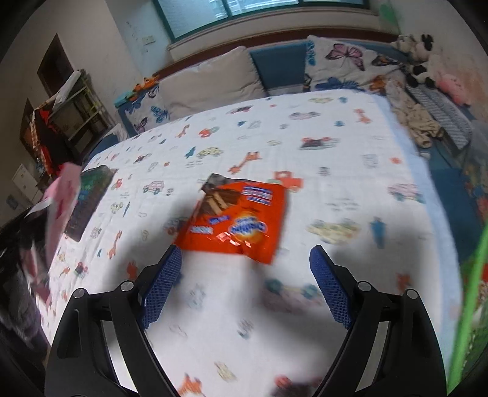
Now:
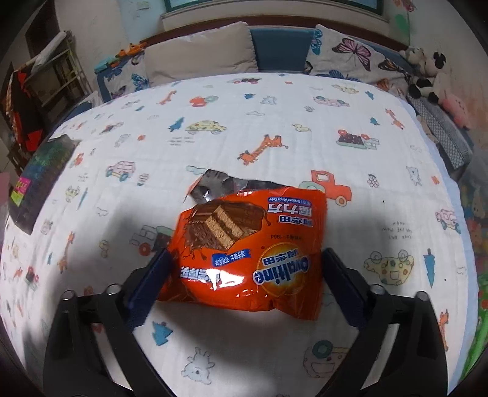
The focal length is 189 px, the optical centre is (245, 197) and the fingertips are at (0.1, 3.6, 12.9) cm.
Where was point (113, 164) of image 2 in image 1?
[148, 184]
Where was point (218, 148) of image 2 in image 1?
[217, 165]
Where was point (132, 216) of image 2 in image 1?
[164, 214]
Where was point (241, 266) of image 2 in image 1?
[224, 225]
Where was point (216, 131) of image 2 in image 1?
[216, 154]
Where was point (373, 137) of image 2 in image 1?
[334, 137]
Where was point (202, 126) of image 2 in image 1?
[207, 152]
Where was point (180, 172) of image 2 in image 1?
[193, 184]
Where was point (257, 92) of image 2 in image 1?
[247, 119]
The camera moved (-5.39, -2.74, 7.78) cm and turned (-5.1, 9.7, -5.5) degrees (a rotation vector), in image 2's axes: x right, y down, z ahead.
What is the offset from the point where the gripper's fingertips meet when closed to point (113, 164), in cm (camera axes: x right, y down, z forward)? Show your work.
Match in image 1: (148, 184)
Lens distortion: too large to triangulate
Depth: about 19.0 cm
Right of the camera: about -16.4 cm
Down from the camera: about -4.0 cm
From the fingertips = (right, down, depth) - fingertips = (-16.4, -4.0, 19.0) - (0.1, 3.6, 12.9) = (-16.5, -7.6, 6.1) cm
Between the fingers? no
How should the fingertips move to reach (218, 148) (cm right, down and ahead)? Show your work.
Match in image 1: (217, 165)
Lens distortion: small
Without the rotation = (217, 165) rotated by (5.1, -9.7, 5.5) degrees = (187, 141)
Shift in x = 187 - 218 = -31 px
Pixels from centre = 187 - 245 = -58 px
Depth = (focal length * move right - pixels from centre * move ahead) / shift = (189 * (-5.39) - (-58) * 7.78) / (-31) = (-1018.71 - (-451.24)) / (-31) = -567.47 / (-31) = 18.3 cm
Right of the camera = (x - centre x) * depth / focal length = (218 - 245) * 18.3 / 189 = -2.6 cm
Down from the camera = (y - centre y) * depth / focal length = (148 - 197) * 18.3 / 189 = -4.7 cm
From the fingertips = (right, down, depth) - fingertips = (-2.6, -4.7, 18.3) - (0.1, 3.6, 12.9) = (-2.7, -8.3, 5.4) cm
Between the fingers? no
